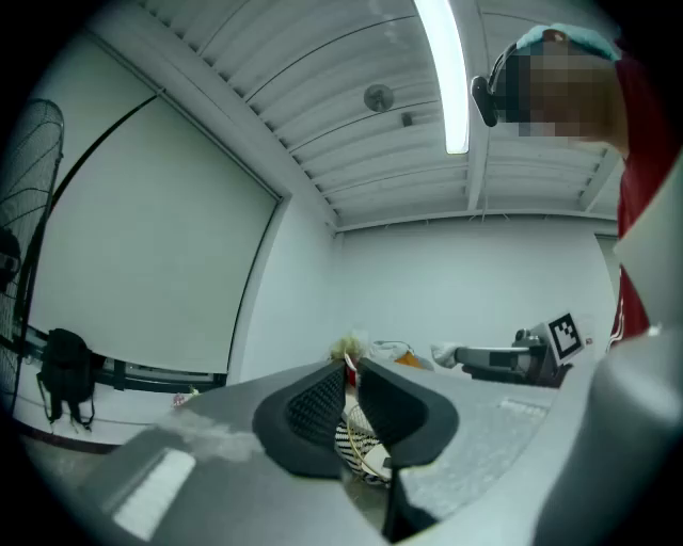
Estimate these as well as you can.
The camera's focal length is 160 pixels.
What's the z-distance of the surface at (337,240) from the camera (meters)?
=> 2.444 meters
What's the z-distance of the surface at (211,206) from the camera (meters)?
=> 1.082 meters
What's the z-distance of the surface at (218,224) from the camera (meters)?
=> 1.147 meters
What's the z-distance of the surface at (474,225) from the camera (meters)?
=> 1.704 meters
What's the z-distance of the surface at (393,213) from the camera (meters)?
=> 2.035 meters
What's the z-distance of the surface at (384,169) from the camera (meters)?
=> 1.565 meters
